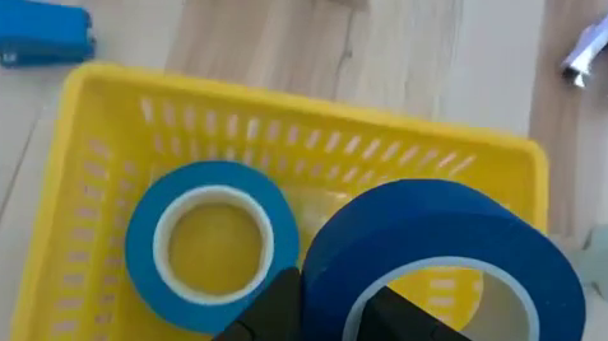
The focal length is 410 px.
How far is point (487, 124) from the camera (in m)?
0.200
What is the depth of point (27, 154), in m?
0.166
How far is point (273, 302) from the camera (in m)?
0.083
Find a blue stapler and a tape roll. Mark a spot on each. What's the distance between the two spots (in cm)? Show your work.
Blue stapler: at (35, 31), depth: about 15.7 cm
Tape roll: at (210, 182), depth: about 15.0 cm
Gap across the image: about 9.0 cm
Depth gap = 15.7 - 15.0 = 0.7 cm
Total distance = sqrt(gap across the image^2 + depth gap^2) = sqrt(9.0^2 + 0.7^2) = 9.0 cm
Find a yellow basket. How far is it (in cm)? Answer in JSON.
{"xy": [148, 122], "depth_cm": 13.7}
